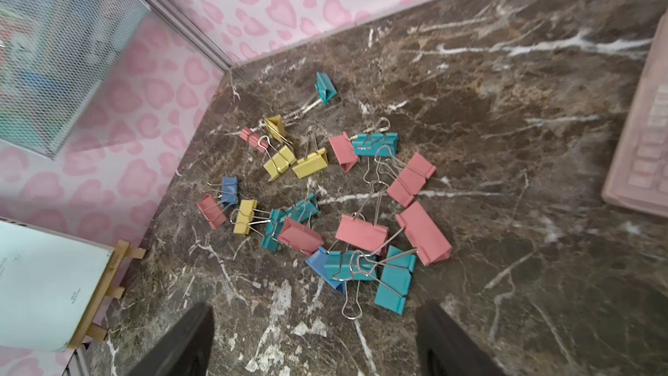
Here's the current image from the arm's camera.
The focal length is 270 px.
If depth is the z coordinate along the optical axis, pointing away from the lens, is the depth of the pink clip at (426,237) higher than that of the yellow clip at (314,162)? no
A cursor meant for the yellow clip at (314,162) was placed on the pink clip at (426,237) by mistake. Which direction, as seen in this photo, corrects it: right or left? left
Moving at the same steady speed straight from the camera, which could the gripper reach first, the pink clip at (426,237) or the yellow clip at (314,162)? the pink clip
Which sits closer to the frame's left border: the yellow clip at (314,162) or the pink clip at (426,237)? the yellow clip
